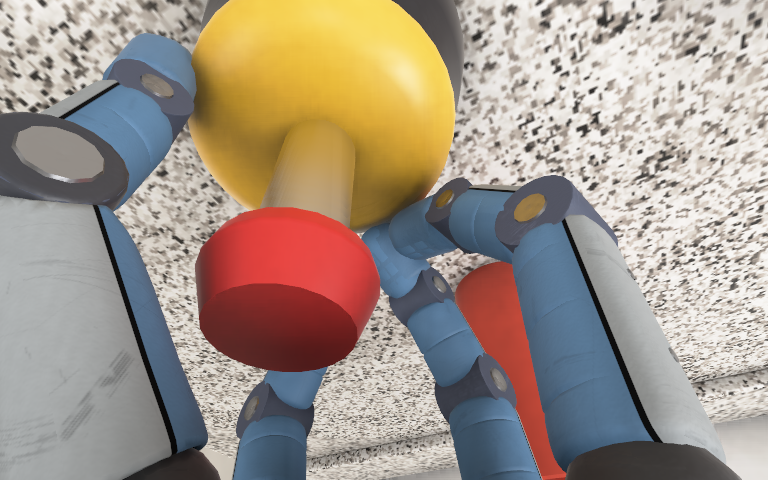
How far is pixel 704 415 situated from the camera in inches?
1.79

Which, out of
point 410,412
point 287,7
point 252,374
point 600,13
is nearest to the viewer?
point 287,7

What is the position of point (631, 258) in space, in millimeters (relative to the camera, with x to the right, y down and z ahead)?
(153, 11, 236)

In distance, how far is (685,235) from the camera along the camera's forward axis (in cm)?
22.3

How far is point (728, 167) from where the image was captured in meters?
0.192

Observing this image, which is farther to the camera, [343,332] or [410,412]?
[410,412]

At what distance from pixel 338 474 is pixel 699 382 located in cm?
39.6

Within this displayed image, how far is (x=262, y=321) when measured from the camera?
0.062 m

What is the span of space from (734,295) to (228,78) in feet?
1.096

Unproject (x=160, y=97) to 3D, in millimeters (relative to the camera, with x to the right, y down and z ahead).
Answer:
(-47, -30, 81)

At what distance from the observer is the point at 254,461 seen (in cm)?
10.1

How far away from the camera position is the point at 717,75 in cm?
16.1

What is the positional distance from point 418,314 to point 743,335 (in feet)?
1.058

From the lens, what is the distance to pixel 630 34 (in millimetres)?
150

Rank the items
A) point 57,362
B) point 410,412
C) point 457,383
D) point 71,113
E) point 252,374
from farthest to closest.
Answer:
1. point 410,412
2. point 252,374
3. point 457,383
4. point 71,113
5. point 57,362

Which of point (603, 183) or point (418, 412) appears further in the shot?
point (418, 412)

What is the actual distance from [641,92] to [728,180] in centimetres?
8.1

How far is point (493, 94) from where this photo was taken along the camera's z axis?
0.166 m

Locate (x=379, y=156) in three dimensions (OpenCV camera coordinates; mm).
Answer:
(-1, -24, 108)

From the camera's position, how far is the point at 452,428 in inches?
4.24

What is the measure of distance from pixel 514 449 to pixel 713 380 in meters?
0.364

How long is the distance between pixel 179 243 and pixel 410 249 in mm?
164
